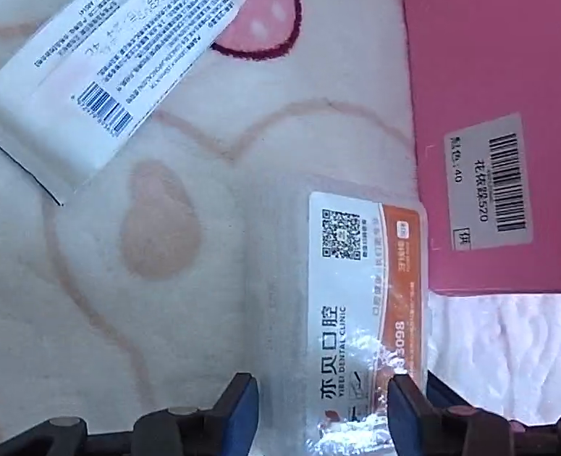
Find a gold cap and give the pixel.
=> I can't find the gold cap in this picture.
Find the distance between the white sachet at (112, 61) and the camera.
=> The white sachet at (112, 61) appears at a camera distance of 14.4 cm.
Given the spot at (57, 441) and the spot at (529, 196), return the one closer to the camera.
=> Between the spot at (57, 441) and the spot at (529, 196), the lens is nearest to the spot at (57, 441).
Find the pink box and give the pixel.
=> (546, 54)
